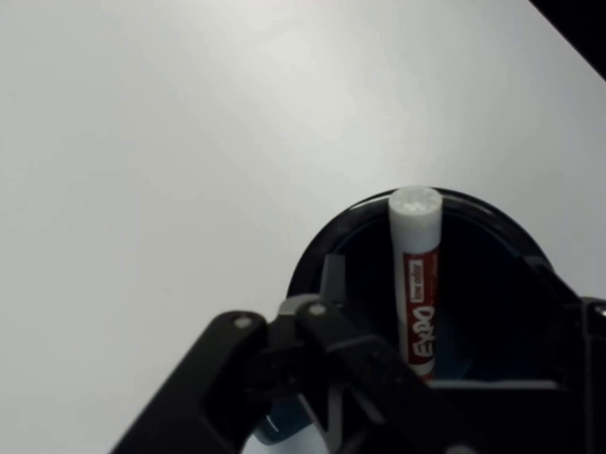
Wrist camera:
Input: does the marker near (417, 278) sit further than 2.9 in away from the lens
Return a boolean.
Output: True
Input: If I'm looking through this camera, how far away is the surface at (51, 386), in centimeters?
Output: 26.2 cm.
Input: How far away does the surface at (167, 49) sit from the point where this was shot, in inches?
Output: 11.7 in.
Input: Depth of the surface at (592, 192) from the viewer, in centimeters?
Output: 25.1 cm.
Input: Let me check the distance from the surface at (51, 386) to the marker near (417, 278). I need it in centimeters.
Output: 21.1 cm.
